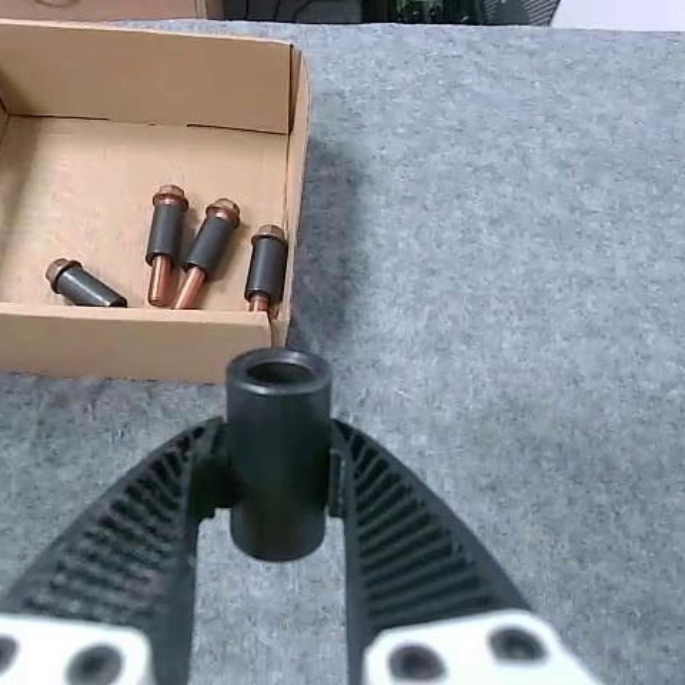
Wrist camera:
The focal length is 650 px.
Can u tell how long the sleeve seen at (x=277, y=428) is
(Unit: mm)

Roughly 44 mm.

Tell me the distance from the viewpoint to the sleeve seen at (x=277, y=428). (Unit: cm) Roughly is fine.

Roughly 12 cm.

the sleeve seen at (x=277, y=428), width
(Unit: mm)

Roughly 20 mm.

